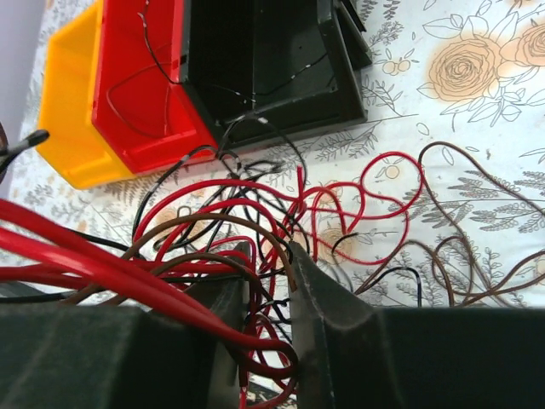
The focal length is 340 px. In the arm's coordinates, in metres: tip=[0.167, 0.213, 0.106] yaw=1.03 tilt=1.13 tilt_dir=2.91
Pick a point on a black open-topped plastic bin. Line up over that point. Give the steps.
Black open-topped plastic bin: at (281, 60)
Going straight down, the gripper lands at: (351, 256)
Offset right in the picture ~ -0.056 m
Offset up in the picture ~ 0.168 m
Picture right, in the arm's axes = (cos(yaw), sin(yaw)) = (cos(1.03), sin(1.03)) = (0.515, 0.857)
Picture up, in the arm's axes = (-sin(yaw), cos(yaw)) = (-0.857, 0.515)
Move = offset right * picture right + offset up * picture up = -0.056 * (0.515, 0.857) + 0.168 * (-0.857, 0.515) = (-0.173, 0.039) m
Goal = tip + move = (0.167, 0.213) + (-0.173, 0.039) = (-0.006, 0.252) m
Distance to move = sqrt((-0.173)**2 + 0.039**2) = 0.177 m
Lined up already (within 0.02 m)? 0.177 >= 0.02, so no
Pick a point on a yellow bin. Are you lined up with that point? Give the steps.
Yellow bin: at (78, 152)
Going straight down, the gripper lands at: (351, 256)
Offset right in the picture ~ -0.330 m
Offset up in the picture ~ 0.127 m
Picture right, in the arm's axes = (cos(yaw), sin(yaw)) = (cos(1.03), sin(1.03)) = (0.515, 0.857)
Picture up, in the arm's axes = (-sin(yaw), cos(yaw)) = (-0.857, 0.515)
Move = offset right * picture right + offset up * picture up = -0.330 * (0.515, 0.857) + 0.127 * (-0.857, 0.515) = (-0.279, -0.217) m
Goal = tip + move = (0.167, 0.213) + (-0.279, -0.217) = (-0.112, -0.004) m
Distance to move = sqrt((-0.279)**2 + (-0.217)**2) = 0.353 m
Lined up (within 0.02 m)? 0.353 >= 0.02, so no
